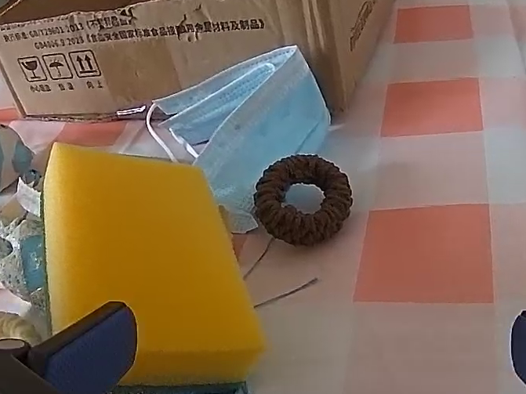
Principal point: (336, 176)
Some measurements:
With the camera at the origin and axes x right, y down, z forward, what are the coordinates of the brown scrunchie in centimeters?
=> (-1.2, 2.2, 25.1)
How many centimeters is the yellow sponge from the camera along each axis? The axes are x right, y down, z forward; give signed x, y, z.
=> (-6.8, 1.9, 19.8)
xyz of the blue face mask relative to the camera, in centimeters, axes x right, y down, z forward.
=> (-3.3, -3.2, 28.5)
